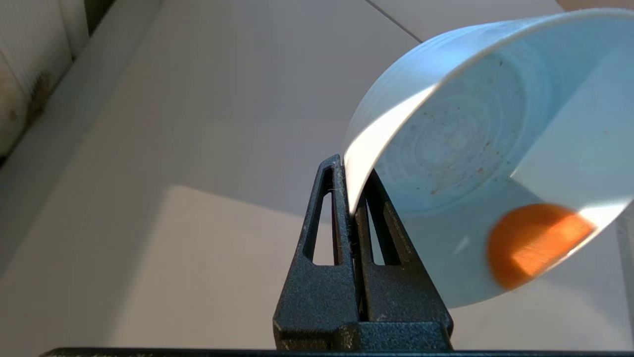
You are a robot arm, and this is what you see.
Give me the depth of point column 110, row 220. around 6.5in
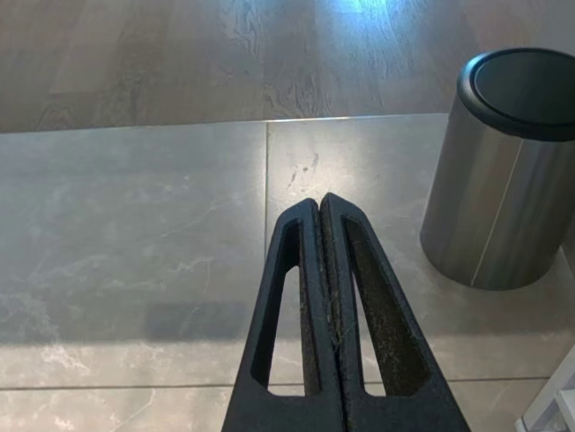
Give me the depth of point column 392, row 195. around 41.2in
